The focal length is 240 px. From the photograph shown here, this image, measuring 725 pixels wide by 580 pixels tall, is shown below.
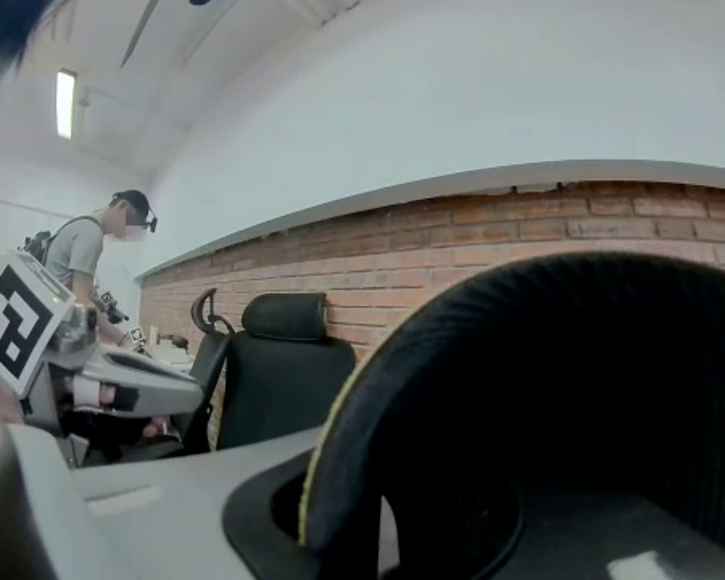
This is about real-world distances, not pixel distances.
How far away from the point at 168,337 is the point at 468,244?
1886 millimetres

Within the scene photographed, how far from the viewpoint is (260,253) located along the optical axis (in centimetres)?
114.5

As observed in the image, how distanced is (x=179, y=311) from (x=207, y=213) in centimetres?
97.1

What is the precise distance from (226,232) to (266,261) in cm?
26.7

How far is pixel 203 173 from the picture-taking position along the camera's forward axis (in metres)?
1.506

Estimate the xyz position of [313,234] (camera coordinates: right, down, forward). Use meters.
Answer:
(-0.194, -0.219, 0.946)

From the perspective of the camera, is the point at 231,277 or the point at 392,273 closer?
the point at 392,273

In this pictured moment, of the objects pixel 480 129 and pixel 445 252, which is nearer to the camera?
pixel 480 129

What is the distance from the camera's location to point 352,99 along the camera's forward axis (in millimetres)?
753

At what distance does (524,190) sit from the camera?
0.541m

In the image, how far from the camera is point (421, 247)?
2.255ft

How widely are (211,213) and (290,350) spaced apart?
1.022 metres

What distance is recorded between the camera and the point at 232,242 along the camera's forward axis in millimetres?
1208

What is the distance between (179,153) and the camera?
2231mm

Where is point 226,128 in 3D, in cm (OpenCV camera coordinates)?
(-95.8, -112.6, 143.1)

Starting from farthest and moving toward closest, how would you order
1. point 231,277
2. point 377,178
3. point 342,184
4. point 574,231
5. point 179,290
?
point 179,290 → point 231,277 → point 342,184 → point 377,178 → point 574,231

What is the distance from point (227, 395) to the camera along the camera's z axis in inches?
31.05

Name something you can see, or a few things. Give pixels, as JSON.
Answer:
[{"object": "person", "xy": [79, 247]}]
